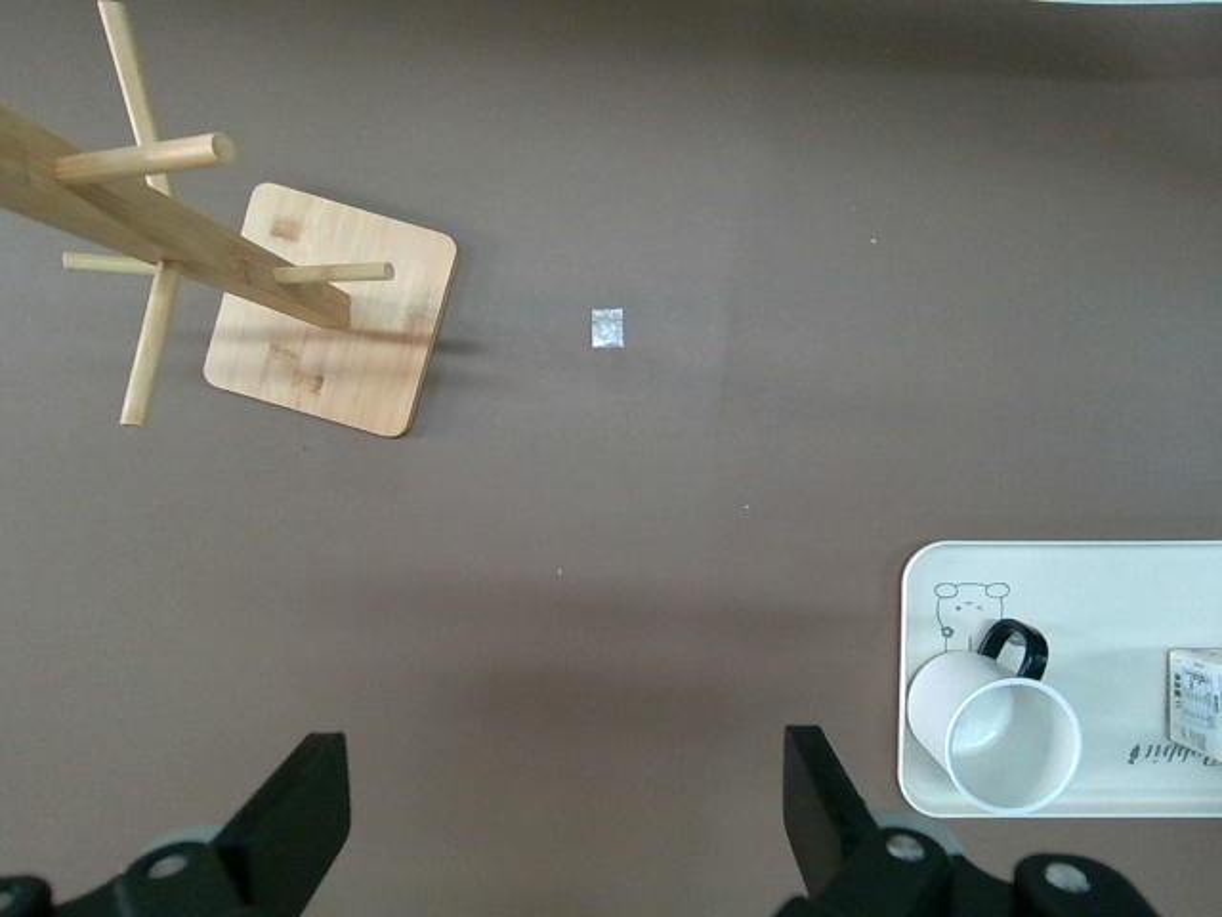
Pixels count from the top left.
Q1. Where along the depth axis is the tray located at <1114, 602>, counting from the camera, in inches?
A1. 22.8 in

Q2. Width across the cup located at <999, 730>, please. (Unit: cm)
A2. 9.4 cm

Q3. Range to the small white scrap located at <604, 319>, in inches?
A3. 22.4 in

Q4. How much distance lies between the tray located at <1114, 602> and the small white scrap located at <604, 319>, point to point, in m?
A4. 0.458 m

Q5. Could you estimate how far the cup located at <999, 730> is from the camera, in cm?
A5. 58.2 cm

